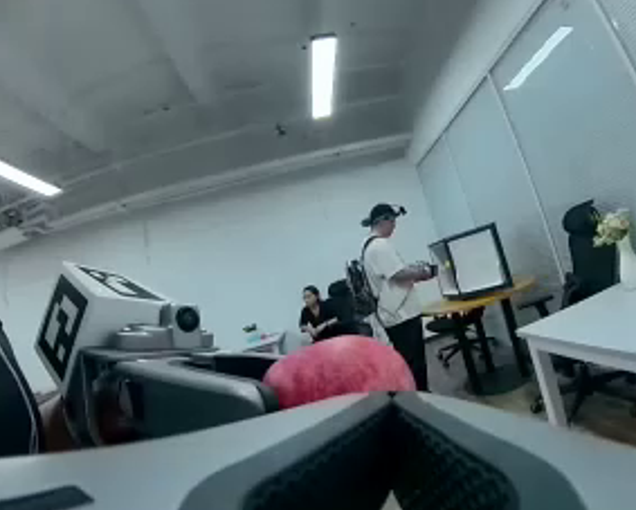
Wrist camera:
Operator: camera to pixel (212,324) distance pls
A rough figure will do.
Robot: 452 cm
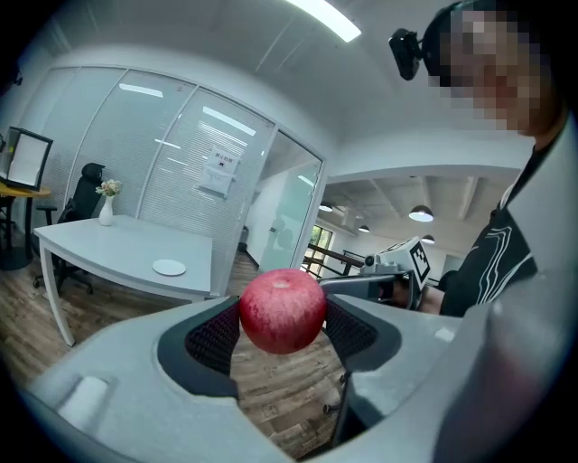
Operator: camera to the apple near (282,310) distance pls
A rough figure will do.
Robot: 7 cm
